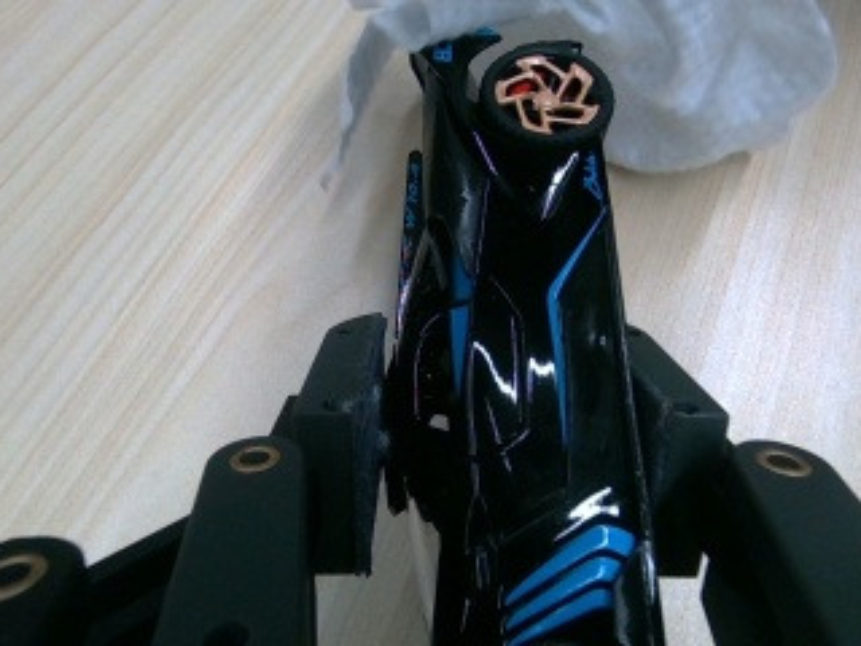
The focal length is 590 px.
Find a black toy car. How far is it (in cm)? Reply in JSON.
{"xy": [507, 388], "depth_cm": 7.4}
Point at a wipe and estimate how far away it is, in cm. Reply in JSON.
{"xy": [717, 65], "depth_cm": 14.2}
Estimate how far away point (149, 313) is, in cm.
15.9
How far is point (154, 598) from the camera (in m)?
0.064
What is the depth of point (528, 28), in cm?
10.5
